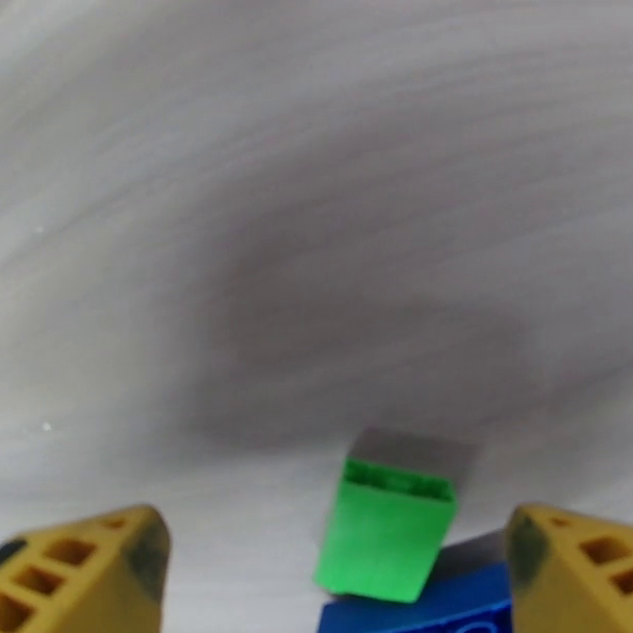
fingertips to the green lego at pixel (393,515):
0.015 m
